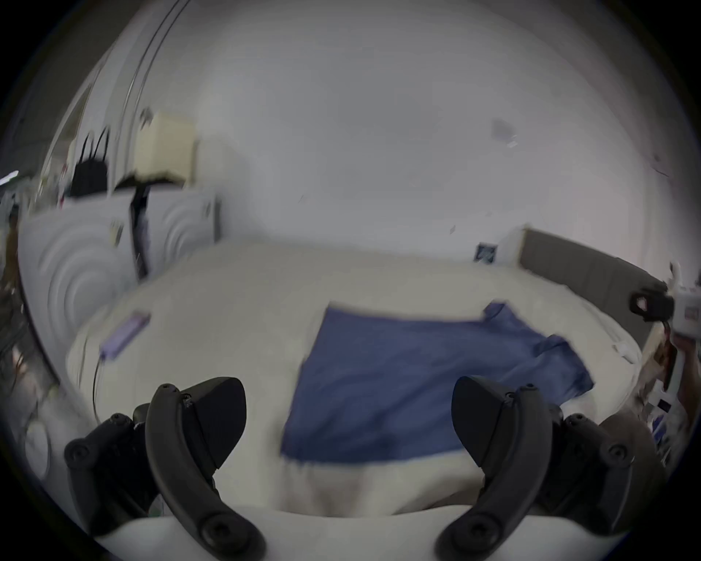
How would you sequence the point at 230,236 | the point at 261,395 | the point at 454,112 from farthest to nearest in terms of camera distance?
1. the point at 230,236
2. the point at 454,112
3. the point at 261,395

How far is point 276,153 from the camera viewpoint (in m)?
1.079

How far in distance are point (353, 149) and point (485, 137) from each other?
0.887m

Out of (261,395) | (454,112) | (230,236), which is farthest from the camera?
(230,236)

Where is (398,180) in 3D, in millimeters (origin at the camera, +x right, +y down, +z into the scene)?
(276, -587, 1102)

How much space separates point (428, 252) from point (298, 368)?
1.095 m

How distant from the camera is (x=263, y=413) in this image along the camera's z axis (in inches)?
10.51

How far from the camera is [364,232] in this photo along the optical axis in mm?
1223

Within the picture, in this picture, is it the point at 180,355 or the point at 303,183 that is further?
the point at 303,183

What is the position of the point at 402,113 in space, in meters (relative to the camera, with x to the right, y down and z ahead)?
(0.312, -1.010, 0.954)

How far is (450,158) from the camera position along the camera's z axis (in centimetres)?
102.7

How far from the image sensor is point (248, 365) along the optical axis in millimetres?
362

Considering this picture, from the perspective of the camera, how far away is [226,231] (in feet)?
4.151

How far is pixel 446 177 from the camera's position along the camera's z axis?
1071 mm

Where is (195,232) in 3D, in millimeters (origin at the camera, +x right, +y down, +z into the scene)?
(-950, -297, 1019)

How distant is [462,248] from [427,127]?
31.28 inches

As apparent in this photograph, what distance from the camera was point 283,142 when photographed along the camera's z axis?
3.454ft

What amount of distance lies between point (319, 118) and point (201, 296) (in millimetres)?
1161

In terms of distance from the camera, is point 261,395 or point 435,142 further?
point 435,142

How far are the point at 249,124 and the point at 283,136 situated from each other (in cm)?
29.8

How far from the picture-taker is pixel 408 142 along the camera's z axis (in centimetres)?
101.8

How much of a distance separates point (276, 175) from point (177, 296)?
0.921 meters
